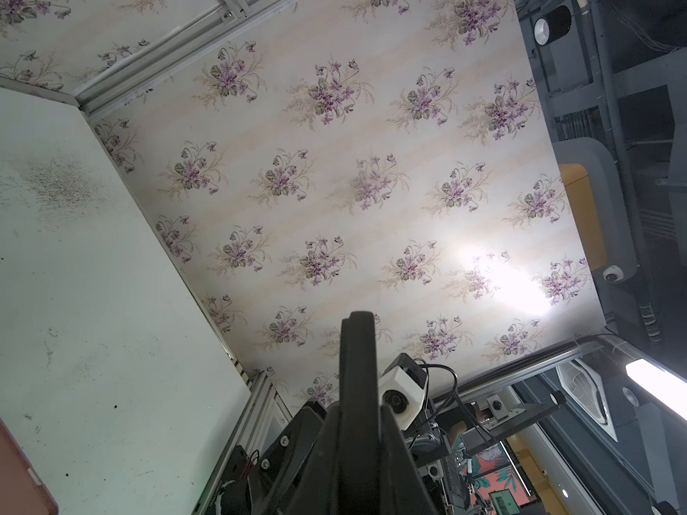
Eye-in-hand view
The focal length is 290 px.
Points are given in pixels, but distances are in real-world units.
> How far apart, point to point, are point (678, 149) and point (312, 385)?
Straight line: 244.2 centimeters.
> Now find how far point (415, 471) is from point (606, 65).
They're about 272.6 centimeters apart.
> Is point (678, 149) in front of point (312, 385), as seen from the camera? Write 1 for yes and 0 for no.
0
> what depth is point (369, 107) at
It's roughly 67.9 centimeters from the lens.
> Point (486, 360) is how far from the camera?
82.2 centimeters or so.
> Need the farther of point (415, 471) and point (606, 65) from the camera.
Point (606, 65) is further.
